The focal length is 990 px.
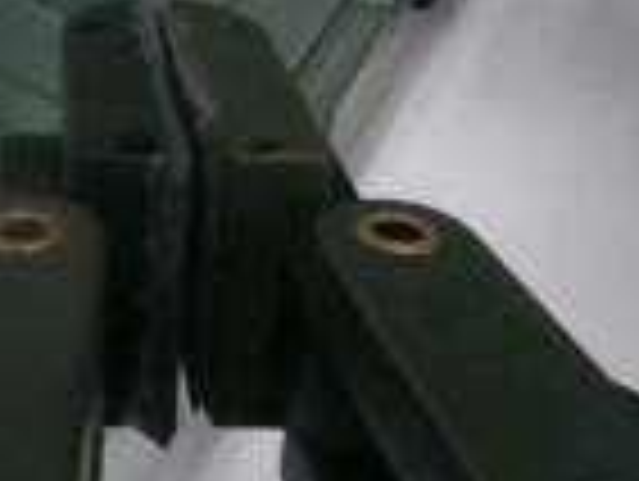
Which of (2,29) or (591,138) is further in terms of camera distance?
(591,138)

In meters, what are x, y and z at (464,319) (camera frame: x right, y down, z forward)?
(0.010, 0.006, 0.075)

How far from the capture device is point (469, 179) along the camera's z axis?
0.243 metres

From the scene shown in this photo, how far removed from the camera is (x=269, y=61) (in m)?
0.108

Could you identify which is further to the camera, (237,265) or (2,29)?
(2,29)

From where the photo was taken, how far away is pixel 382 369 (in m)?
0.072

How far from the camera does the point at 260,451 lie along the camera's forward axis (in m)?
0.193

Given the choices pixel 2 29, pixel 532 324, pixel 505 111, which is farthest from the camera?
pixel 505 111

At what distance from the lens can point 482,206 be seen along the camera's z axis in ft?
0.788

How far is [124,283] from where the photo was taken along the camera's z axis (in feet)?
0.294

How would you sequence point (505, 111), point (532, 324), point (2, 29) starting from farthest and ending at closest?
point (505, 111) > point (2, 29) > point (532, 324)

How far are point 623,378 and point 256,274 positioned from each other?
159 millimetres

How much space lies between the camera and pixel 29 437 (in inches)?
2.31

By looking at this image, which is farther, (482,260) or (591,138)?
(591,138)

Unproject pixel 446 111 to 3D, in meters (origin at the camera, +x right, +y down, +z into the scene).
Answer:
(0.029, -0.032, 0.250)

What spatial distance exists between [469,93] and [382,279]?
184 mm

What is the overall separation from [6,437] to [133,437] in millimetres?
128

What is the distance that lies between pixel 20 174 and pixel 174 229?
0.017 meters

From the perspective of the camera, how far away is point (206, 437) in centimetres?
18.9

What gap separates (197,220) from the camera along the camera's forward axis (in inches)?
3.64

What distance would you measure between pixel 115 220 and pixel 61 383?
2.7 cm

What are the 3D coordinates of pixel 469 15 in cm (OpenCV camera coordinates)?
(3.7, -5.9, 26.8)
